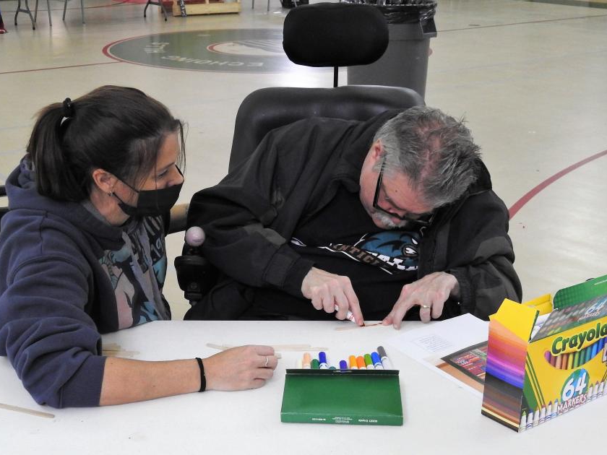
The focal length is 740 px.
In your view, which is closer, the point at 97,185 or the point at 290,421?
the point at 290,421

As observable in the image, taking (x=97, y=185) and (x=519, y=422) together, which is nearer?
(x=519, y=422)

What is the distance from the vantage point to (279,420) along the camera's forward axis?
125 cm

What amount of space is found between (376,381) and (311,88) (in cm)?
123

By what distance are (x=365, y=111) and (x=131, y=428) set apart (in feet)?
4.41

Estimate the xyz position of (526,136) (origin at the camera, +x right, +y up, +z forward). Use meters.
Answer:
(1.56, 0.63, 5.13)

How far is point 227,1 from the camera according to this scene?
11.6 metres

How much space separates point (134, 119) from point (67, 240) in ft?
0.89

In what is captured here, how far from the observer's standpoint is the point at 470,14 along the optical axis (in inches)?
452

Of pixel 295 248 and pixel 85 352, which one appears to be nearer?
pixel 85 352

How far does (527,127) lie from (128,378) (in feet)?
15.1

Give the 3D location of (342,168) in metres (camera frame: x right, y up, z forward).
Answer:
(0.11, 0.16, 1.97)

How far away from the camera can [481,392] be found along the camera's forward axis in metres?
1.34

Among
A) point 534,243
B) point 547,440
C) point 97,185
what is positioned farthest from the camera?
point 534,243

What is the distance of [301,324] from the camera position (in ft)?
5.26

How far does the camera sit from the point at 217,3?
1129 cm

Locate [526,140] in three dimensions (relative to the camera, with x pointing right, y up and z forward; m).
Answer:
(1.53, 0.60, 5.05)

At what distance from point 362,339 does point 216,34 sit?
340 inches

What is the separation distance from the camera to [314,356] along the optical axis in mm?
1462

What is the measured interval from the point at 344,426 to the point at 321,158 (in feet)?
3.12

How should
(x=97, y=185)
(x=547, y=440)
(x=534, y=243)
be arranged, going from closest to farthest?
1. (x=547, y=440)
2. (x=97, y=185)
3. (x=534, y=243)

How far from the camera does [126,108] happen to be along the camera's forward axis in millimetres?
1480

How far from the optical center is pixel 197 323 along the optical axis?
63.0 inches
